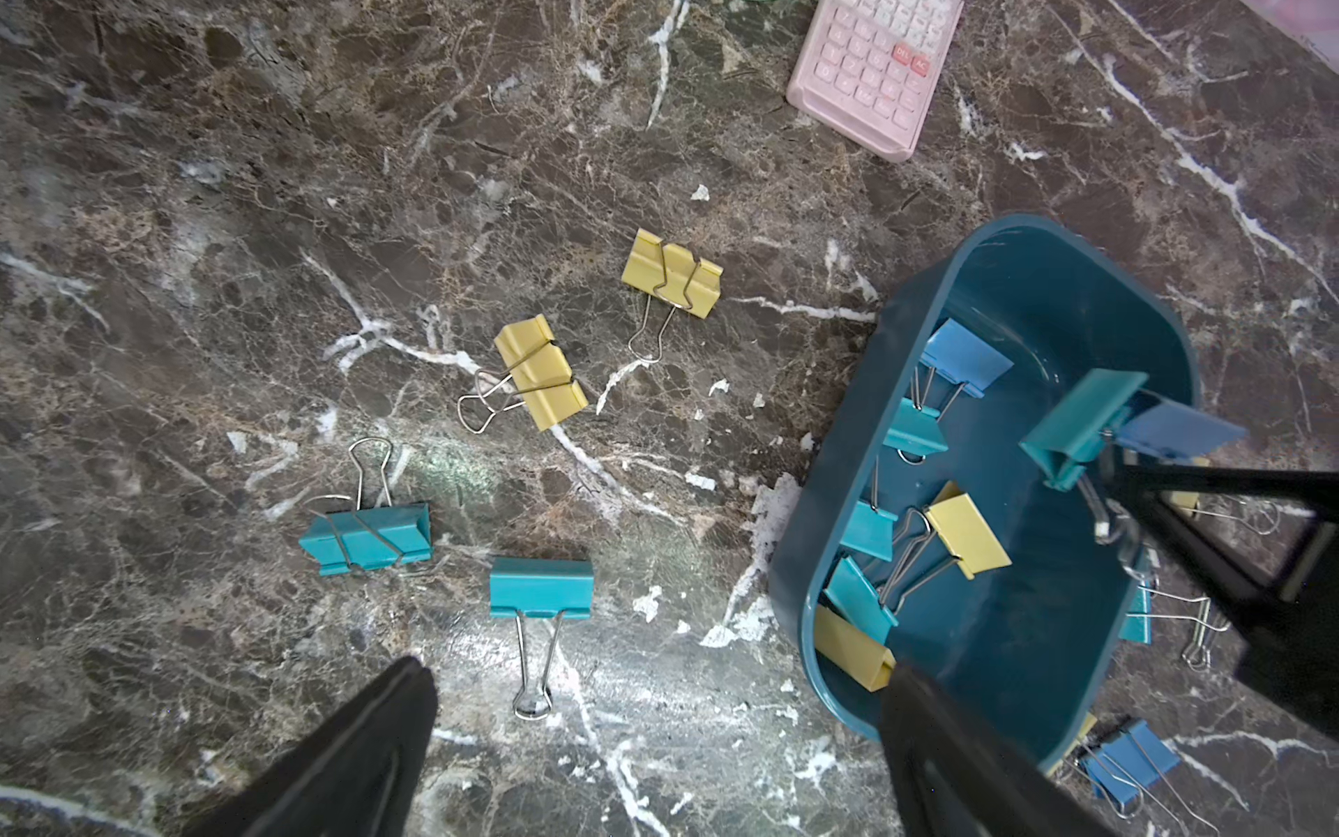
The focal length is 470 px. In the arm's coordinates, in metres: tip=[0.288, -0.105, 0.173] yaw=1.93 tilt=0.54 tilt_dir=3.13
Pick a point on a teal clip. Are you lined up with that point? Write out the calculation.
Teal clip: at (537, 588)
Where the gripper would land: (591, 528)
Gap right in the picture ≈ -0.027 m
Gap up in the picture ≈ -0.024 m
Picture right, in the arm's axes = (cos(yaw), sin(yaw)) = (cos(1.93), sin(1.93)) = (-0.352, 0.936)
Picture up, in the arm's axes = (-sin(yaw), cos(yaw)) = (-0.936, -0.352)
Move = gap right · picture right + gap up · picture up = -0.027 · (-0.352, 0.936) + (-0.024) · (-0.936, -0.352) = (0.032, -0.017) m
Target = tip + move = (0.288, -0.105) + (0.032, -0.017) = (0.320, -0.122) m
Length of the move = √(0.032² + (-0.017)²) = 0.036 m
Lined up (within 0.02 m)? 0.036 ≥ 0.02, so no
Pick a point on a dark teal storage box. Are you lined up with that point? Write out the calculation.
Dark teal storage box: at (1011, 637)
Where the gripper would land: (591, 528)
Gap right in the picture ≈ 0.230 m
Gap up in the picture ≈ -0.059 m
Picture right, in the arm's axes = (cos(yaw), sin(yaw)) = (cos(1.93), sin(1.93)) = (-0.352, 0.936)
Picture up, in the arm's axes = (-sin(yaw), cos(yaw)) = (-0.936, -0.352)
Move = gap right · picture right + gap up · picture up = 0.230 · (-0.352, 0.936) + (-0.059) · (-0.936, -0.352) = (-0.026, 0.236) m
Target = tip + move = (0.288, -0.105) + (-0.026, 0.236) = (0.262, 0.131) m
Length of the move = √((-0.026)² + 0.236²) = 0.237 m
Lined up (within 0.02 m)? 0.237 ≥ 0.02, so no
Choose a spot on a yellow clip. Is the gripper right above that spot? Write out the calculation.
Yellow clip: at (862, 658)
Where the gripper would land: (591, 528)
Gap right in the picture ≈ 0.130 m
Gap up in the picture ≈ -0.056 m
Picture right, in the arm's axes = (cos(yaw), sin(yaw)) = (cos(1.93), sin(1.93)) = (-0.352, 0.936)
Picture up, in the arm's axes = (-sin(yaw), cos(yaw)) = (-0.936, -0.352)
Move = gap right · picture right + gap up · picture up = 0.130 · (-0.352, 0.936) + (-0.056) · (-0.936, -0.352) = (0.007, 0.141) m
Target = tip + move = (0.288, -0.105) + (0.007, 0.141) = (0.295, 0.036) m
Length of the move = √(0.007² + 0.141²) = 0.141 m
Lined up (within 0.02 m)? 0.141 ≥ 0.02, so no
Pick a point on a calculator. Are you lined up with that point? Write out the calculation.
Calculator: at (876, 44)
Where the gripper would land: (591, 528)
Gap right in the picture ≈ 0.155 m
Gap up in the picture ≈ 0.251 m
Picture right, in the arm's axes = (cos(yaw), sin(yaw)) = (cos(1.93), sin(1.93)) = (-0.352, 0.936)
Picture up, in the arm's axes = (-sin(yaw), cos(yaw)) = (-0.936, -0.352)
Move = gap right · picture right + gap up · picture up = 0.155 · (-0.352, 0.936) + 0.251 · (-0.936, -0.352) = (-0.289, 0.057) m
Target = tip + move = (0.288, -0.105) + (-0.289, 0.057) = (-0.001, -0.048) m
Length of the move = √((-0.289)² + 0.057²) = 0.295 m
Lined up (within 0.02 m)? 0.295 ≥ 0.02, so no
